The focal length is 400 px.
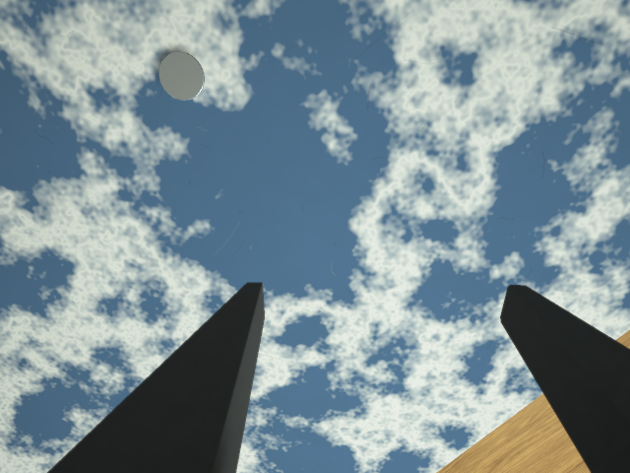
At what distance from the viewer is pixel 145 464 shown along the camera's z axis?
0.069m

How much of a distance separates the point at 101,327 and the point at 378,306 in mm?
205

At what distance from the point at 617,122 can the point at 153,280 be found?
1.022ft

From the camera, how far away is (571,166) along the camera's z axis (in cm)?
24.6

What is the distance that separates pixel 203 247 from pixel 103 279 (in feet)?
0.254

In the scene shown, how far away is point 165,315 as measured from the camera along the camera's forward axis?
0.963 ft

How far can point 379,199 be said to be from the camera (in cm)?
25.7

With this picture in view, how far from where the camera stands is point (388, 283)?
0.279 metres

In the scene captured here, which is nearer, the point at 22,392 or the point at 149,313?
the point at 149,313

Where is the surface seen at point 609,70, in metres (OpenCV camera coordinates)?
(0.166, -0.093, 0.225)

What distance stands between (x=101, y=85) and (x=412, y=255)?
0.219 metres

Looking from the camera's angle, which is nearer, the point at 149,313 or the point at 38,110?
the point at 38,110

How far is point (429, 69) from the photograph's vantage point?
0.227 metres

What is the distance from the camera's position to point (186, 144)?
0.246 m

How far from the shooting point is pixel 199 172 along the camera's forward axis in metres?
0.253

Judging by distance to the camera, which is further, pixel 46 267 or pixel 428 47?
pixel 46 267

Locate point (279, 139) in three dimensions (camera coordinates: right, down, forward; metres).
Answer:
(-0.022, -0.059, 0.244)
